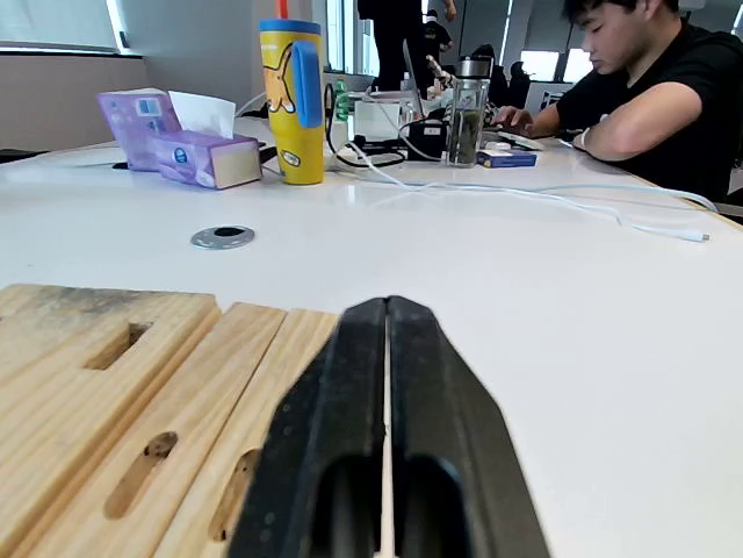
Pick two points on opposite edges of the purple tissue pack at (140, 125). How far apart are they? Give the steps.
Real size ~ 10.4 cm
Opposite edges: (115, 137), (173, 111)
Size in the image = sqrt((173 - 115)**2 + (137 - 111)**2) = 64 px
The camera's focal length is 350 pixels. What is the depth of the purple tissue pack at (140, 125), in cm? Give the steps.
Depth = focal length * real size / size in the image = 350 * 10.4 / 64 = 56.9 cm
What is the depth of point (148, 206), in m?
0.425
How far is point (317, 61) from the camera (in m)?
0.436
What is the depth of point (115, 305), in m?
0.198
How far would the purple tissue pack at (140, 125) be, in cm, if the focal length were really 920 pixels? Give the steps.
Depth = focal length * real size / size in the image = 920 * 10.4 / 64 = 149.5 cm
